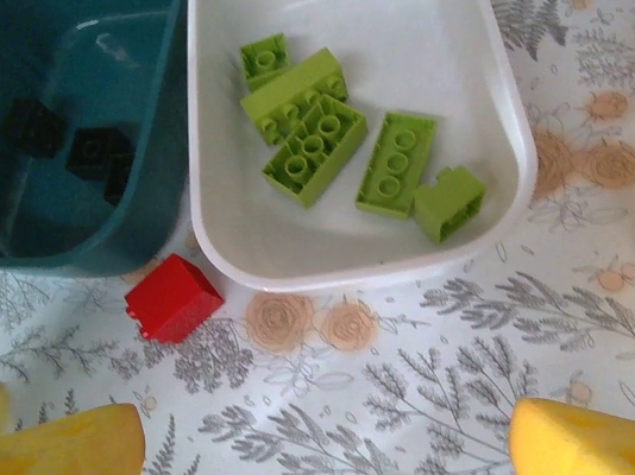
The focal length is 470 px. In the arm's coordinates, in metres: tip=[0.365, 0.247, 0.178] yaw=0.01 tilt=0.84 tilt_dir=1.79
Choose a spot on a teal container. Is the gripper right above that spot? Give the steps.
Teal container: at (83, 38)
Where the gripper would land: (395, 430)
Gap right in the picture ≈ -0.231 m
Gap up in the picture ≈ 0.304 m
Picture right, in the arm's axes = (cos(yaw), sin(yaw)) = (cos(0.01), sin(0.01)) = (1.000, 0.010)
Picture up, in the arm's axes = (-sin(yaw), cos(yaw)) = (-0.010, 1.000)
Move = gap right × picture right + gap up × picture up = -0.231 × (1.000, 0.010) + 0.304 × (-0.010, 1.000) = (-0.234, 0.302) m
Target = tip + move = (0.365, 0.247) + (-0.234, 0.302) = (0.131, 0.549) m
Length of the move = √((-0.234)² + 0.302²) = 0.382 m
Lined up (within 0.02 m)? 0.382 ≥ 0.02, so no
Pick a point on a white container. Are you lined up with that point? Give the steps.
White container: at (410, 30)
Where the gripper would land: (395, 430)
Gap right in the picture ≈ 0.031 m
Gap up in the picture ≈ 0.252 m
Picture right, in the arm's axes = (cos(yaw), sin(yaw)) = (cos(0.01), sin(0.01)) = (1.000, 0.010)
Picture up, in the arm's axes = (-sin(yaw), cos(yaw)) = (-0.010, 1.000)
Move = gap right × picture right + gap up × picture up = 0.031 × (1.000, 0.010) + 0.252 × (-0.010, 1.000) = (0.028, 0.252) m
Target = tip + move = (0.365, 0.247) + (0.028, 0.252) = (0.393, 0.499) m
Length of the move = √(0.028² + 0.252²) = 0.254 m
Lined up (within 0.02 m)? 0.254 ≥ 0.02, so no
